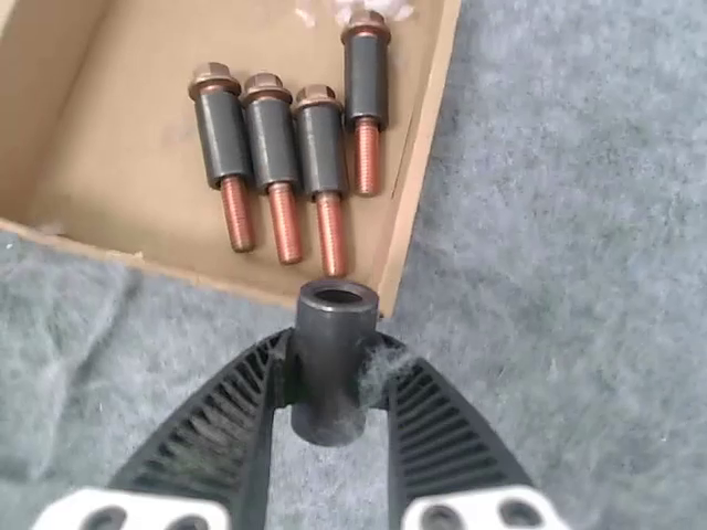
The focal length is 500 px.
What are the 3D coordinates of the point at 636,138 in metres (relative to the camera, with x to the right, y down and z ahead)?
(0.120, -0.056, 0.221)

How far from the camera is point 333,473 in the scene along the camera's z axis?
0.184 m

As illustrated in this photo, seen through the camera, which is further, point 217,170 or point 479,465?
point 217,170

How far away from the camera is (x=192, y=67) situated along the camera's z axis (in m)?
0.222

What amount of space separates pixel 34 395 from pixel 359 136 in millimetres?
164

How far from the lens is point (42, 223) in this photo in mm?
206

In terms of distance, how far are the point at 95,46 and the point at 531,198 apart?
0.202 metres

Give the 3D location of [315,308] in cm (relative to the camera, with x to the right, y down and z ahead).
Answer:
(-1.0, 0.9, 10.7)

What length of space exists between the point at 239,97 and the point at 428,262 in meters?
0.107

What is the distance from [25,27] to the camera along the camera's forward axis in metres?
0.186

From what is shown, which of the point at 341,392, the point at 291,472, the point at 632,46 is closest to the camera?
the point at 341,392

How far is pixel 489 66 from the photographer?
23.1 cm

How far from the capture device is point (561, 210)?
21.1cm

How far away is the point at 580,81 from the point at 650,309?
108 mm

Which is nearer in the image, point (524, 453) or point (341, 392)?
point (341, 392)

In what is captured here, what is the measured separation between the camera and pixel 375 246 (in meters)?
0.206

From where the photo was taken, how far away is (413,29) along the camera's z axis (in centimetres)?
22.9

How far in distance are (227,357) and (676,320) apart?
0.175 metres

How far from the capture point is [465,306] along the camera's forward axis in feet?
0.645

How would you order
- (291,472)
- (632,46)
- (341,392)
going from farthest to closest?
(632,46)
(291,472)
(341,392)

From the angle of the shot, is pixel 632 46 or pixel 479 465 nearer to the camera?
pixel 479 465

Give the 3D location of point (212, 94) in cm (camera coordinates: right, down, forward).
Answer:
(-6.3, -7.1, 20.6)

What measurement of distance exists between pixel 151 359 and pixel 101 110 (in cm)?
11.0
